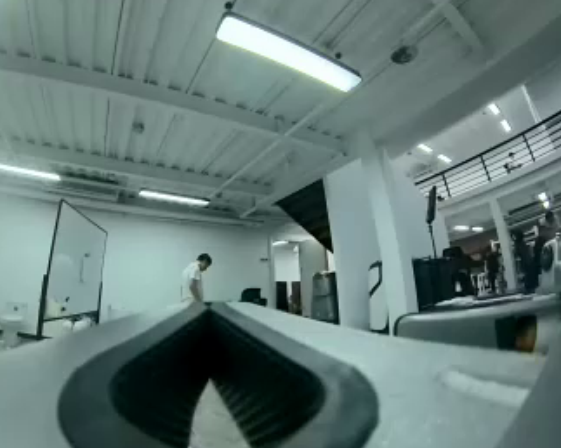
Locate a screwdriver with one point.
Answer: Not in the image.
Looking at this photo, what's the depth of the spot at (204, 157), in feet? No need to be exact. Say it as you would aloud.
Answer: Eleven feet.
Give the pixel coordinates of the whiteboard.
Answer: (79, 268)
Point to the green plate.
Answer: Can't see any green plate.
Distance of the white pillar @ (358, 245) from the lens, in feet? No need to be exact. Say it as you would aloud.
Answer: Twelve feet.
